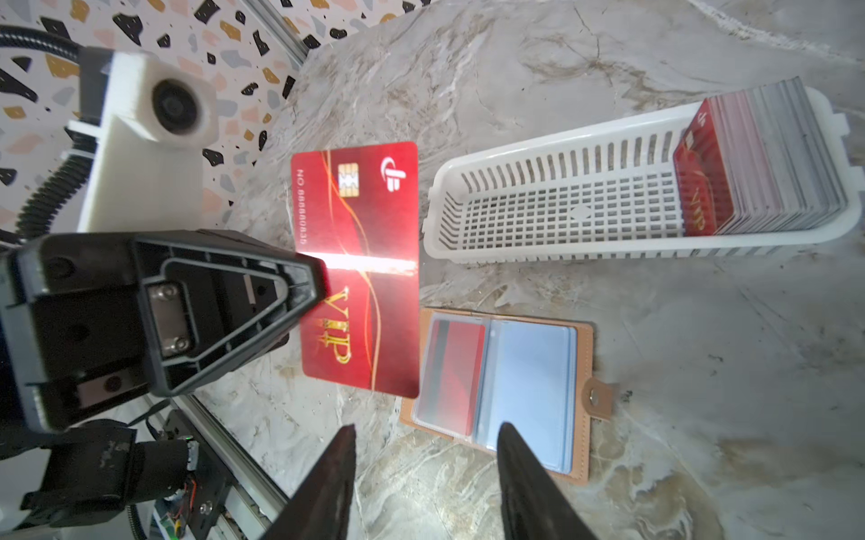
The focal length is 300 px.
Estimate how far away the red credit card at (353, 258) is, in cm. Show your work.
Physical span ~ 8.6 cm
Edges: (353, 147), (355, 387)
Span in pixels = sqrt((355 - 353)**2 + (387 - 147)**2) = 240 px
Depth = focal length * physical span / span in pixels = 300 * 8.6 / 240 = 10.8 cm
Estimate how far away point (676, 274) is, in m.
0.223
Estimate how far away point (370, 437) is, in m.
0.300
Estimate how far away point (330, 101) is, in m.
0.581
